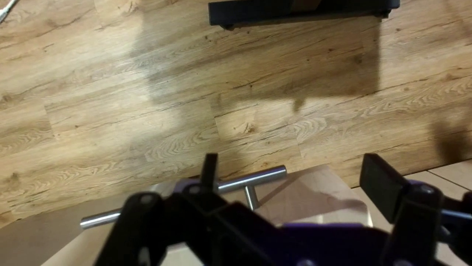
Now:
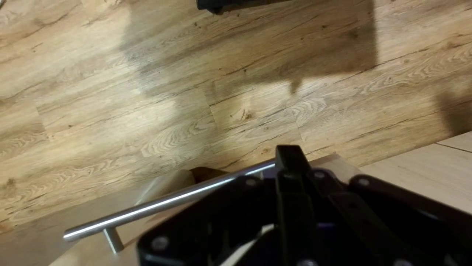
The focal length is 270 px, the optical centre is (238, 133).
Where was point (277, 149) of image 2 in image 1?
on the gripper
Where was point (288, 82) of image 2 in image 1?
[292, 101]
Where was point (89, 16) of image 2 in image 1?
[101, 21]
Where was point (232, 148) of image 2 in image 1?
[234, 159]
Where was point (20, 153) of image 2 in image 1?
[25, 149]
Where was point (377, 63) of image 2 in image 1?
[379, 89]
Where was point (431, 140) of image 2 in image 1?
[423, 166]
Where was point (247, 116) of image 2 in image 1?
[250, 130]
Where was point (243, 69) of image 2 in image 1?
[249, 85]
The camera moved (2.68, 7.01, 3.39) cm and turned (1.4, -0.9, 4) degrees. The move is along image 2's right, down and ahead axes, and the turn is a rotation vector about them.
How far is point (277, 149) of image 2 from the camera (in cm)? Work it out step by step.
In image 1: it moves with the camera, so can't triangulate
Depth by eye ≈ 16.3 cm
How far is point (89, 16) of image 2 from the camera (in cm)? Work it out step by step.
In image 1: (101, 21)
Lens distortion: small
Without the rotation = (101, 21) rotated by (-1.4, 0.9, -4) degrees = (100, 39)
Parallax in y = 39 - 16 = 23 px
Pixels from centre = 39 - 133 = -94 px
Depth = (focal length · move down - pixels from centre · move ahead) / parallax = (270 · 7.01 - (-94) · 3.39) / 23 = (1892.7 - (-318.66)) / 23 = 2211.36 / 23 = 96.1 cm
